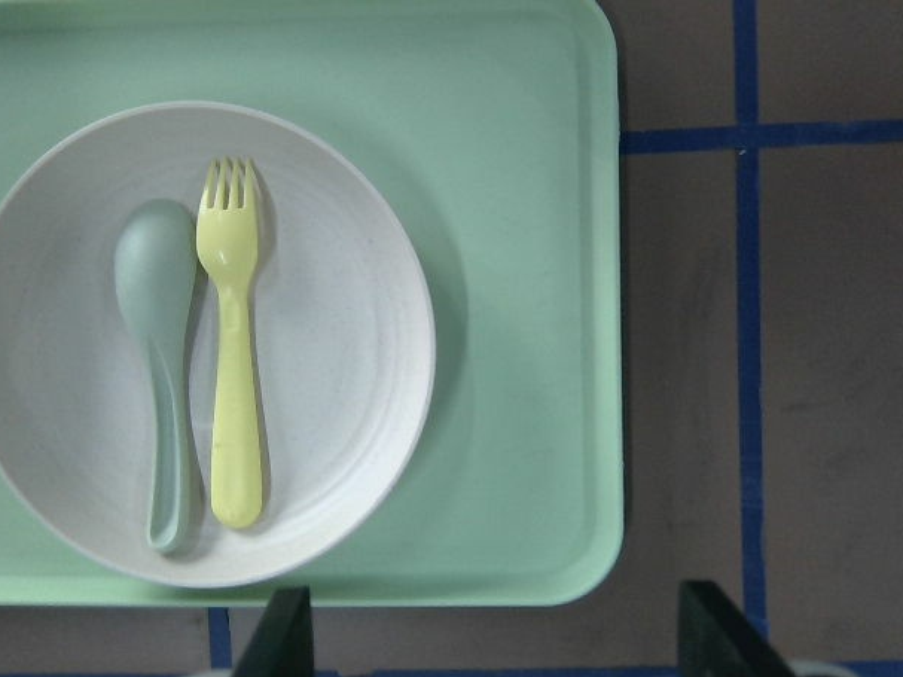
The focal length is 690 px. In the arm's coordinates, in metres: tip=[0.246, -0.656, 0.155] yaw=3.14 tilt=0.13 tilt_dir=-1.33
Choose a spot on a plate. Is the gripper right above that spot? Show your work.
Plate: pixel (342, 319)
Spot straight below the gripper: (482, 495)
Offset right in the picture ≈ -0.060 m
Offset up in the picture ≈ 0.080 m
Picture right, in the arm's axes = (cos(yaw), sin(yaw)) = (cos(3.14), sin(3.14)) = (-1.000, 0.002)
Picture up, in the arm's axes = (-sin(yaw), cos(yaw)) = (-0.002, -1.000)
Move = offset right * picture right + offset up * picture up = -0.060 * (-1.000, 0.002) + 0.080 * (-0.002, -1.000) = (0.060, -0.080) m
Goal = tip + move = (0.246, -0.656) + (0.060, -0.080) = (0.306, -0.736) m
Distance to move = sqrt(0.060^2 + (-0.080)^2) = 0.100 m
Lined up (within 0.02 m)? 0.100 >= 0.02, so no
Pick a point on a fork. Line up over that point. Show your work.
Fork: pixel (226, 222)
Spot straight below the gripper: (482, 495)
Offset right in the picture ≈ -0.105 m
Offset up in the picture ≈ 0.121 m
Picture right, in the arm's axes = (cos(yaw), sin(yaw)) = (cos(3.14), sin(3.14)) = (-1.000, 0.002)
Picture up, in the arm's axes = (-sin(yaw), cos(yaw)) = (-0.002, -1.000)
Move = offset right * picture right + offset up * picture up = -0.105 * (-1.000, 0.002) + 0.121 * (-0.002, -1.000) = (0.105, -0.121) m
Goal = tip + move = (0.246, -0.656) + (0.105, -0.121) = (0.351, -0.777) m
Distance to move = sqrt(0.105^2 + (-0.121)^2) = 0.160 m
Lined up to begin with (within 0.02 m)? 0.160 >= 0.02, so no
